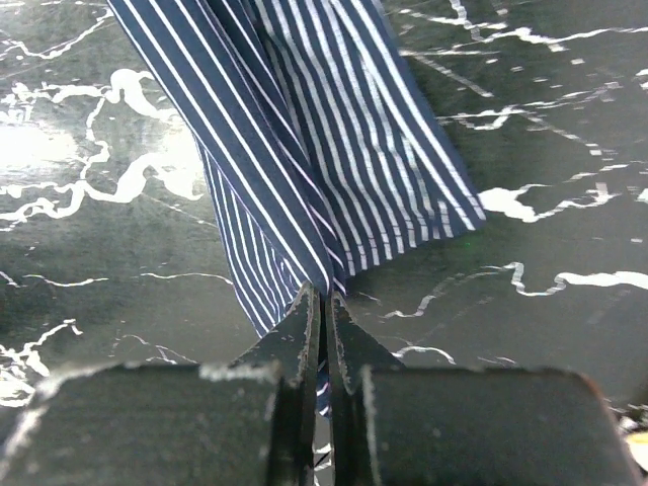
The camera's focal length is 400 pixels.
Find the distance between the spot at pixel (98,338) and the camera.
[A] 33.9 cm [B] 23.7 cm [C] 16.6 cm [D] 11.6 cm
B
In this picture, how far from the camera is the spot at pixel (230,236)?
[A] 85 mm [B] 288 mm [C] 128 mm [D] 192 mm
D
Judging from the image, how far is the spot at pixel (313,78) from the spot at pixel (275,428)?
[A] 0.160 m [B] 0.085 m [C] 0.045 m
A
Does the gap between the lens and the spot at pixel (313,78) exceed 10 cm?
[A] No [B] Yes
B
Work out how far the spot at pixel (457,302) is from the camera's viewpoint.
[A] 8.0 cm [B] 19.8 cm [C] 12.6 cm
B
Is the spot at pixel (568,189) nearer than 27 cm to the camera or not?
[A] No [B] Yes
B
